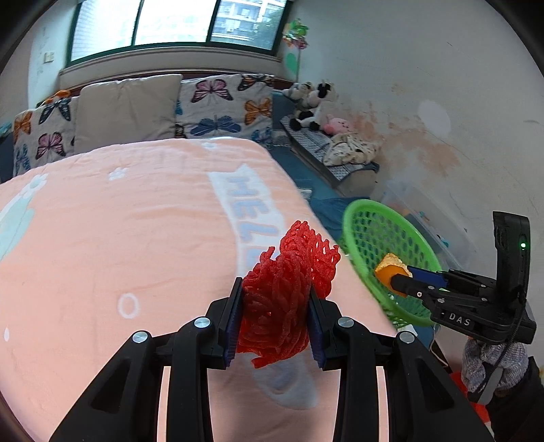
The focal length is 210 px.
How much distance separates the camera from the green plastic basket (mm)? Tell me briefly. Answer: Estimated at 434 millimeters.
